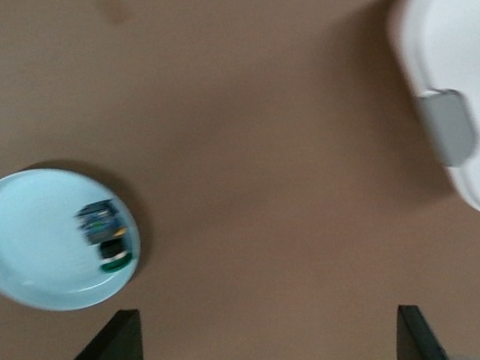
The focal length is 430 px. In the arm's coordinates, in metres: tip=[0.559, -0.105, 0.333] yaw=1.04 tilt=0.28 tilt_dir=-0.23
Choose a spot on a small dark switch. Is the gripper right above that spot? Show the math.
Small dark switch: pixel (105, 234)
Where the gripper would land: (263, 102)
Error right in the image ≈ -0.184 m
Error up in the image ≈ -0.135 m
Image right, in the arm's axes = (cos(yaw), sin(yaw)) = (cos(1.04), sin(1.04)) = (0.506, 0.862)
Image up, in the arm's axes = (-sin(yaw), cos(yaw)) = (-0.862, 0.506)
Move = error right * image right + error up * image up = -0.184 * (0.506, 0.862) + (-0.135) * (-0.862, 0.506) = (0.023, -0.227) m
New position = tip + move = (0.559, -0.105) + (0.023, -0.227) = (0.582, -0.332) m
Length of the move = sqrt(0.023^2 + (-0.227)^2) = 0.228 m
Lined up (within 0.02 m)? 0.228 >= 0.02, so no
